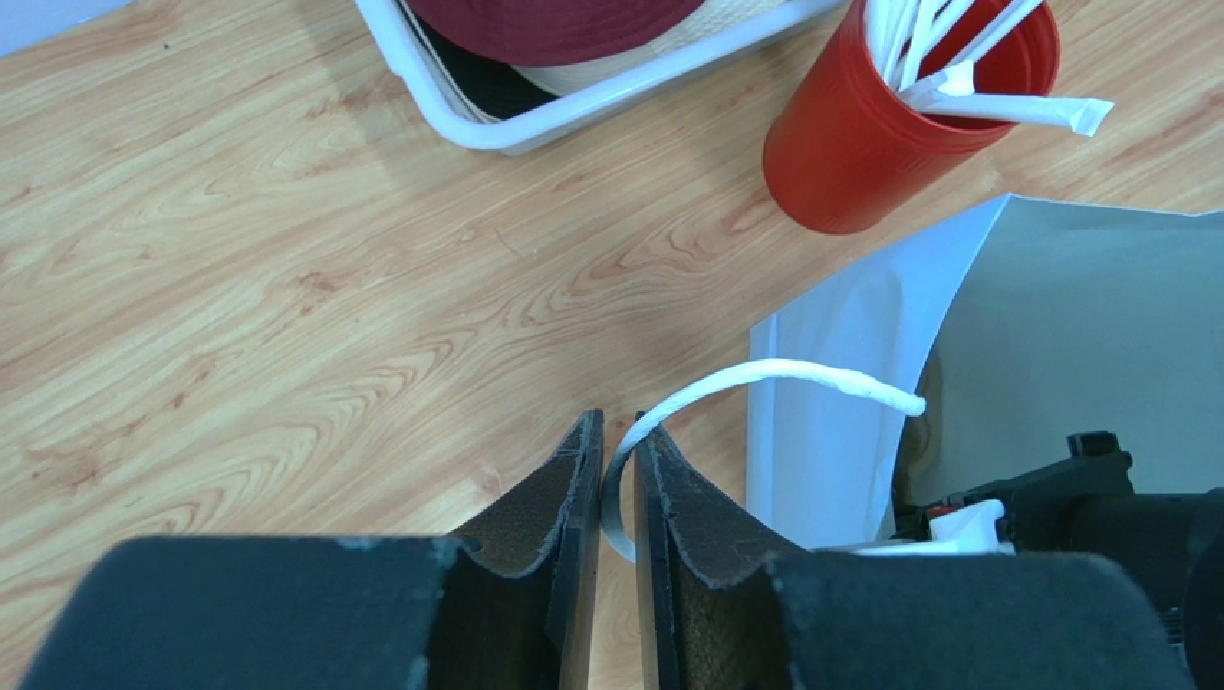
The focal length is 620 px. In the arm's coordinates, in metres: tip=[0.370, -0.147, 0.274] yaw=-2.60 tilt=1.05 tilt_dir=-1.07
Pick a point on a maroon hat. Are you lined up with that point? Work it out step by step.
Maroon hat: pixel (525, 32)
Spot straight below the gripper: (593, 447)
Gap right in the image ≈ -0.042 m
Gap up in the image ≈ 0.213 m
Image right, in the arm's axes = (cos(yaw), sin(yaw)) = (cos(-2.60), sin(-2.60)) = (-0.857, -0.516)
Image up, in the arm's axes = (-sin(yaw), cos(yaw)) = (0.516, -0.857)
Move = gap right × image right + gap up × image up = -0.042 × (-0.857, -0.516) + 0.213 × (0.516, -0.857) = (0.146, -0.161) m
New position = tip + move = (0.370, -0.147) + (0.146, -0.161) = (0.516, -0.308) m
Length of the move = √(0.146² + (-0.161)²) = 0.217 m
Lined up (within 0.02 m)? 0.217 ≥ 0.02, so no
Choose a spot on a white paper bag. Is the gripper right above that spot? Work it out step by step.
White paper bag: pixel (1065, 293)
Spot straight below the gripper: (593, 447)
Gap right in the image ≈ 0.198 m
Gap up in the image ≈ 0.064 m
Image right, in the arm's axes = (cos(yaw), sin(yaw)) = (cos(-2.60), sin(-2.60)) = (-0.857, -0.516)
Image up, in the arm's axes = (-sin(yaw), cos(yaw)) = (0.516, -0.857)
Move = gap right × image right + gap up × image up = 0.198 × (-0.857, -0.516) + 0.064 × (0.516, -0.857) = (-0.137, -0.157) m
New position = tip + move = (0.370, -0.147) + (-0.137, -0.157) = (0.233, -0.304) m
Length of the move = √((-0.137)² + (-0.157)²) = 0.208 m
Lined up (within 0.02 m)? 0.208 ≥ 0.02, so no
